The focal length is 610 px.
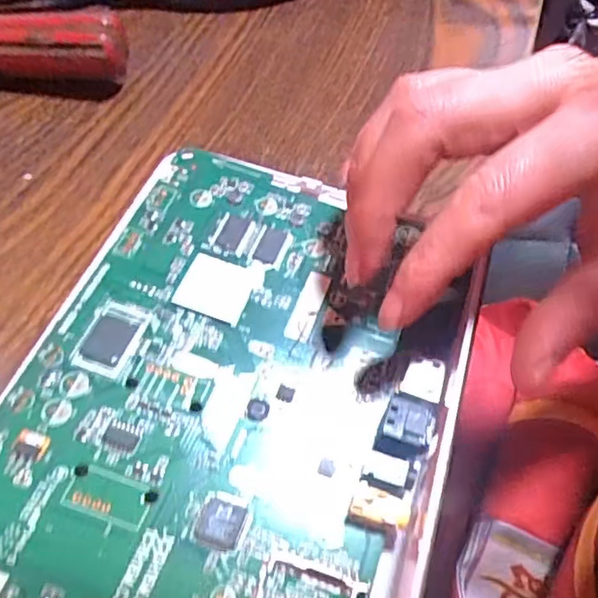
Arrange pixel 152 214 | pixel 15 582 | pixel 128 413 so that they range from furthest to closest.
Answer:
pixel 152 214, pixel 128 413, pixel 15 582

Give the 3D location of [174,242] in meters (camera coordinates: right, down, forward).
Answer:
(-0.039, -0.018, 0.197)

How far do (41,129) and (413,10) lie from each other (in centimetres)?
18.5

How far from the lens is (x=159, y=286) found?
188mm

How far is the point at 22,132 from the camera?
0.789 ft

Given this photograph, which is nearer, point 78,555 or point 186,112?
point 78,555

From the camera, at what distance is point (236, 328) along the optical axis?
0.182 metres

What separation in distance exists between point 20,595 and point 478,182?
142 millimetres

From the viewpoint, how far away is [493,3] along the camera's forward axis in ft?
1.033

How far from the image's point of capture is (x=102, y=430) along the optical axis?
16.2cm

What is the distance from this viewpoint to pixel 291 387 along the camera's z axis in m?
0.174

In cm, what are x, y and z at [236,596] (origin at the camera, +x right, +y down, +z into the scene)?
(-1.4, 7.0, 14.4)

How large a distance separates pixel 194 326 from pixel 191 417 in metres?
0.028

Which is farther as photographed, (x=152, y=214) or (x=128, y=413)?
(x=152, y=214)

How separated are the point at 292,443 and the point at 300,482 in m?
0.011

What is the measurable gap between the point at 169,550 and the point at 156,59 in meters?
0.206

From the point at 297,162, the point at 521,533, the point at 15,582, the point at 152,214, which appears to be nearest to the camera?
the point at 15,582

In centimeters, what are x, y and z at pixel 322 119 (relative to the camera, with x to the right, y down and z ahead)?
(1.0, -7.4, 25.4)

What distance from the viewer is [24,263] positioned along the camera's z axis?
20.8 centimetres

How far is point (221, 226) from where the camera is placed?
20.2 centimetres

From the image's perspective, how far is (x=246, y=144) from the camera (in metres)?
0.243

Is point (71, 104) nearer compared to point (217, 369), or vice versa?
point (217, 369)

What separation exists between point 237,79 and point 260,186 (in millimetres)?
74
